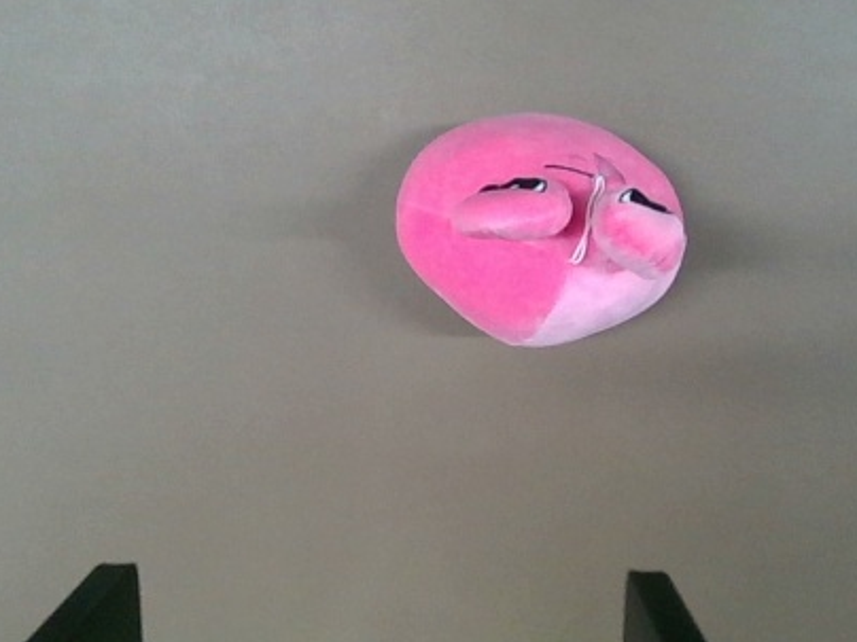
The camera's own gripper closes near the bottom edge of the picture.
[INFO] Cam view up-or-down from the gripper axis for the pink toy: up
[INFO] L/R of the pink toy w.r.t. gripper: right
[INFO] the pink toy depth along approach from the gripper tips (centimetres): 25.9
